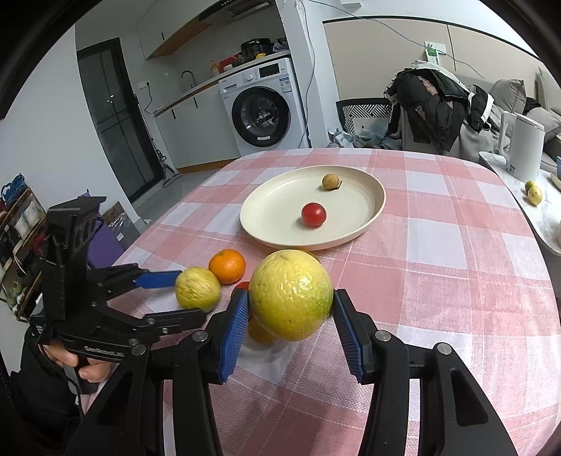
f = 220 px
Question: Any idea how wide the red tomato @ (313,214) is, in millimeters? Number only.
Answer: 30

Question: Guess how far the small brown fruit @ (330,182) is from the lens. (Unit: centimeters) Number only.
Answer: 31.4

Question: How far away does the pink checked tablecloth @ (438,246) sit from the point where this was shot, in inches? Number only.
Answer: 8.0

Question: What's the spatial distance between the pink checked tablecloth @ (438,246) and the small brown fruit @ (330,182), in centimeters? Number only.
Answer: 18.1

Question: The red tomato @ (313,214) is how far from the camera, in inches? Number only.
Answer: 9.9

